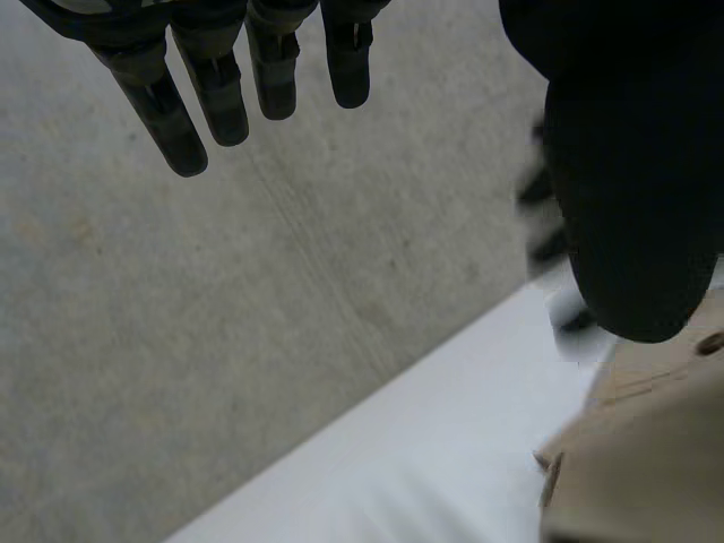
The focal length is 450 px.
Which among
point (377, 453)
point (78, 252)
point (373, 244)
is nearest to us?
point (377, 453)

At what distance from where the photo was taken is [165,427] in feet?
1.96

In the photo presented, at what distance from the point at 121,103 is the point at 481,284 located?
1.960 feet

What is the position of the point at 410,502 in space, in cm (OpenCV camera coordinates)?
(4.0, 19.5, 37.8)

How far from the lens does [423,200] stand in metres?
0.72

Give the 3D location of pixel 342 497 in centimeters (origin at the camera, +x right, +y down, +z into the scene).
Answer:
(-2.1, 22.6, 44.9)

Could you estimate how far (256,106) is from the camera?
2.126 ft

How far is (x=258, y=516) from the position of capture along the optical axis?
0.51 meters

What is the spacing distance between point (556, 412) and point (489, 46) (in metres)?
0.64

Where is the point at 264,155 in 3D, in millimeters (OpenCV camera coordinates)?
(-145, -176, 650)

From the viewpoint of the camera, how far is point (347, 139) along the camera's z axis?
2.249ft

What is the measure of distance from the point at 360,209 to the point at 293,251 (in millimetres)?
122

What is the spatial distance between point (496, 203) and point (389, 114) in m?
0.23

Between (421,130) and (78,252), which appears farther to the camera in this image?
(421,130)

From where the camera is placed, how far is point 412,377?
64.8 cm

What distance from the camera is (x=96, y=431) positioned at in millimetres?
575

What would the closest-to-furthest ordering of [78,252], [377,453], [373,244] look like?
1. [377,453]
2. [78,252]
3. [373,244]

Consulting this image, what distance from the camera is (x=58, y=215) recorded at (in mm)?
573

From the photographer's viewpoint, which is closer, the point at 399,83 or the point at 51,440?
the point at 51,440

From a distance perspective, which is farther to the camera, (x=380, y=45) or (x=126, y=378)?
(x=380, y=45)

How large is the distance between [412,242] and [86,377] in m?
0.49

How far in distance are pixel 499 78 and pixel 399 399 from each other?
567 mm

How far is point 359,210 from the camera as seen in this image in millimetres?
685
